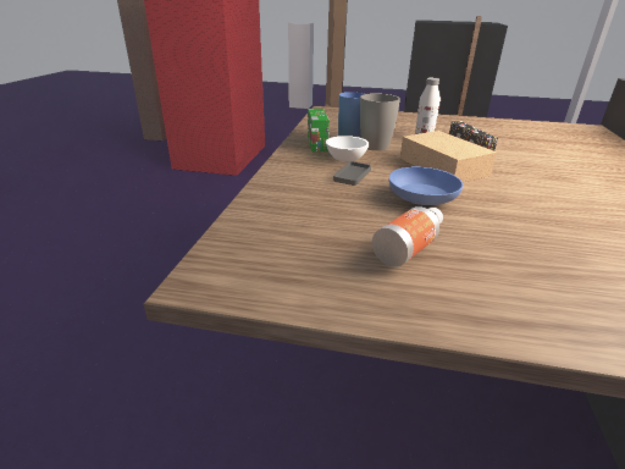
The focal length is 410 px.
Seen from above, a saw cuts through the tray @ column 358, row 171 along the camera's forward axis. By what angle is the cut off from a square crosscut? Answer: 64 deg
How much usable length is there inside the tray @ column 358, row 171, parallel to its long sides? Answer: 10 cm
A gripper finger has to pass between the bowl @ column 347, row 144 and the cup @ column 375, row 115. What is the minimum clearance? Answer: 3 cm
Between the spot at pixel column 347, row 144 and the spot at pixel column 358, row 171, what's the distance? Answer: 13 cm
